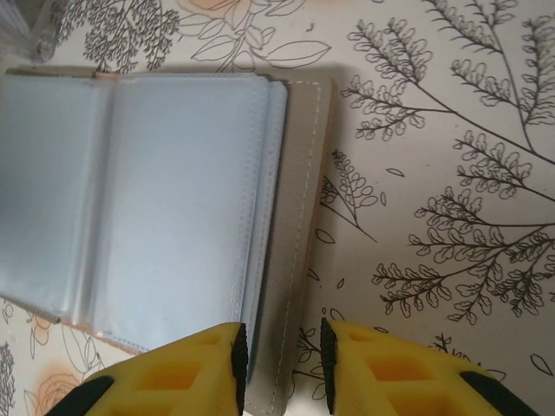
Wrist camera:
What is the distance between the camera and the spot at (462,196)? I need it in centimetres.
Roughly 8.7 centimetres
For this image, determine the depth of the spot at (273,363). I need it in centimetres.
Roughly 10.1 centimetres
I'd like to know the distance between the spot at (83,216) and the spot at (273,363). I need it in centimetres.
Roughly 8.9 centimetres
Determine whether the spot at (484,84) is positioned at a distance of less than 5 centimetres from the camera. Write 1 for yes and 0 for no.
0
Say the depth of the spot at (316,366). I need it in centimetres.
Roughly 10.2 centimetres
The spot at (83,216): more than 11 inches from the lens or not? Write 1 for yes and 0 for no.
0
